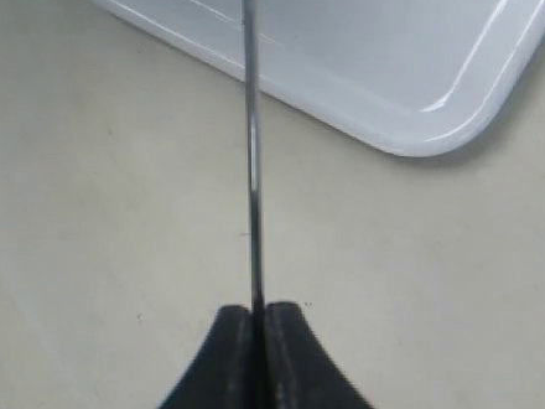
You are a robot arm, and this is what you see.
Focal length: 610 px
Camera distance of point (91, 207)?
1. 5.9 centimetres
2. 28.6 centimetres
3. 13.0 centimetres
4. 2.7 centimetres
2.
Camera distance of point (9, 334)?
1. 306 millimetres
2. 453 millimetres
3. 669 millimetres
1.
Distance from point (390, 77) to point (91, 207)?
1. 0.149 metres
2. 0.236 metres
1.
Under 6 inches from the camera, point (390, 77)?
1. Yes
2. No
2.
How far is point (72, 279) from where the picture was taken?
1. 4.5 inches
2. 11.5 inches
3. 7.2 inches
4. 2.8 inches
2.
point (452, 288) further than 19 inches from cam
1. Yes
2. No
2.
